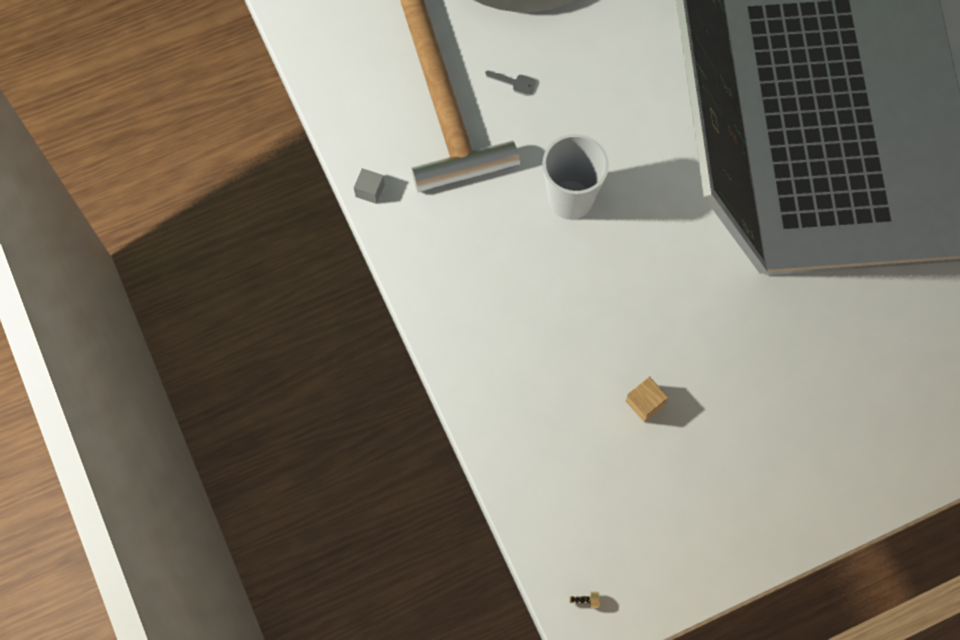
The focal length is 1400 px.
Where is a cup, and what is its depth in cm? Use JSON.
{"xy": [574, 173], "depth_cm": 144.3}
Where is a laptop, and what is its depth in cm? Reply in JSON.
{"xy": [827, 129], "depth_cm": 146.5}
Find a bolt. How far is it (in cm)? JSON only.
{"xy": [587, 599], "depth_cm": 130.4}
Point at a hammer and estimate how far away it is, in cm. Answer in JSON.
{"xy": [449, 115], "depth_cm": 145.8}
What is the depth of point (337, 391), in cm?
201.8
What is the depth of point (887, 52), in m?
1.497
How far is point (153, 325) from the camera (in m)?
2.053
